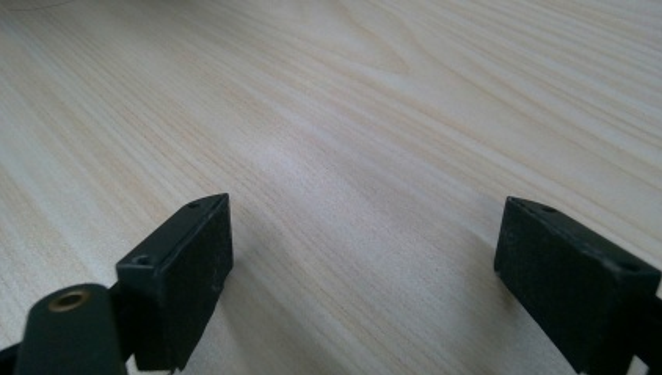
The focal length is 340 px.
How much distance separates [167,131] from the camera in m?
0.127

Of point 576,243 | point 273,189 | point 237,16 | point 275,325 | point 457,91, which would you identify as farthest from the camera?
point 237,16

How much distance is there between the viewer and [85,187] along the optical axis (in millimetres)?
115

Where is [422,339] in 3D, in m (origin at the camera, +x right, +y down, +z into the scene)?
(0.025, 0.042, 0.093)

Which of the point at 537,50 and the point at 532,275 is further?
the point at 537,50

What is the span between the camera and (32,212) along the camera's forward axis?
111 millimetres

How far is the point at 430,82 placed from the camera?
139 millimetres

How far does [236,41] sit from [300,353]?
0.425ft

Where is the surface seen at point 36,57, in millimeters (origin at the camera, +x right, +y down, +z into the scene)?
(-128, -57, 147)

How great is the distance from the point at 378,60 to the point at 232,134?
0.069 metres

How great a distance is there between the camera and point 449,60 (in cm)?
14.6

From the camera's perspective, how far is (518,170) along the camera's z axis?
0.390 feet

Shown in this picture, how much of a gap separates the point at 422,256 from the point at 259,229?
51 mm

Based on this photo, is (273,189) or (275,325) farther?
(273,189)

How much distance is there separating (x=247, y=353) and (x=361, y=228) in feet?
0.159

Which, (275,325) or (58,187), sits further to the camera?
(58,187)

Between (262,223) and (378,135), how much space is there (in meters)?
0.053

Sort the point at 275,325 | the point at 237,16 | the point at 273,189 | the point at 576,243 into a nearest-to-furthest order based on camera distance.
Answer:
the point at 576,243, the point at 275,325, the point at 273,189, the point at 237,16

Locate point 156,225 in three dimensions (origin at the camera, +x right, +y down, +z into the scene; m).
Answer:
(-0.056, 0.012, 0.109)

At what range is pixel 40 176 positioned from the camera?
117mm

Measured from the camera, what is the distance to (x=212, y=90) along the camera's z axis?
137 millimetres

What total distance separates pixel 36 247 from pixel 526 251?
0.453 ft

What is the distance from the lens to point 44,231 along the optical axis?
108 mm
